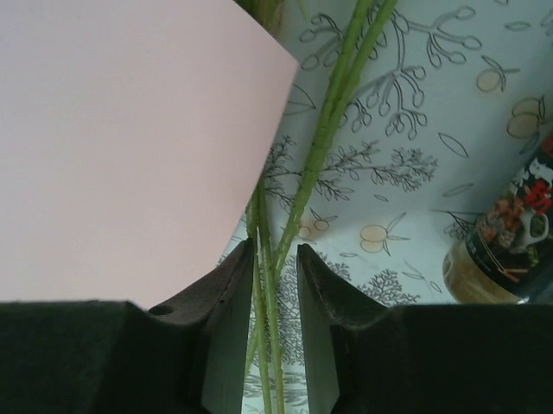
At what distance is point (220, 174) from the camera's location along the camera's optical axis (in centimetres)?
14.2

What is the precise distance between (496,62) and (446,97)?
0.017 m

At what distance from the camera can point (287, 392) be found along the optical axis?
0.721ft

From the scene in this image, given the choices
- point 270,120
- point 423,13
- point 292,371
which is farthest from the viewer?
point 292,371

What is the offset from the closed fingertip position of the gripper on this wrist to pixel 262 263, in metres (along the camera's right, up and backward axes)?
(-0.006, -0.009, -0.014)

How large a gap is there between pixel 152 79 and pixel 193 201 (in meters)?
0.053

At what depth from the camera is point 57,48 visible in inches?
5.12

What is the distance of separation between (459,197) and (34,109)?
0.179 m

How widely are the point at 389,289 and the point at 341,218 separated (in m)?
0.045

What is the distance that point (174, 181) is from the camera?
0.149 meters

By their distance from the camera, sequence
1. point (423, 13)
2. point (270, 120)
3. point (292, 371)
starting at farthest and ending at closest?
point (292, 371) → point (270, 120) → point (423, 13)

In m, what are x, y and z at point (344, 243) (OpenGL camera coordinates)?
(0.029, -0.017, -0.152)

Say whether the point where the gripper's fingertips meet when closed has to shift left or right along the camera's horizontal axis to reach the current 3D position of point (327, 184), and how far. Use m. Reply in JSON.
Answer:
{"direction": "right", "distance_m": 0.022}

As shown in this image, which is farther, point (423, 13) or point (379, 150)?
point (379, 150)

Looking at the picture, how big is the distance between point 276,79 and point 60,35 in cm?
8.5

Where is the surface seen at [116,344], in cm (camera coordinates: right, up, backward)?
(-1.6, -1.3, -3.3)

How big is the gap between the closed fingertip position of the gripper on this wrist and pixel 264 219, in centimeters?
1.4

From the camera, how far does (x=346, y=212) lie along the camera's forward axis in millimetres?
144

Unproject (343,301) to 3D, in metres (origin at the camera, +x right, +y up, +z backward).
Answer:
(0.016, -0.023, -0.082)

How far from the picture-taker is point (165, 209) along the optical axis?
15.8 centimetres

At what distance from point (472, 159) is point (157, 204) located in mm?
132

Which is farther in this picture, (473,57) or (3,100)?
(3,100)

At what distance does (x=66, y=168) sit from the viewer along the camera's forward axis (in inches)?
6.15

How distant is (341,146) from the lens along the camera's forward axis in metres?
0.129

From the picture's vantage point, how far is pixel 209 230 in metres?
0.160

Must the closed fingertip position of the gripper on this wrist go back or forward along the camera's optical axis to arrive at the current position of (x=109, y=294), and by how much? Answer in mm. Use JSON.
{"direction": "forward", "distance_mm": 51}
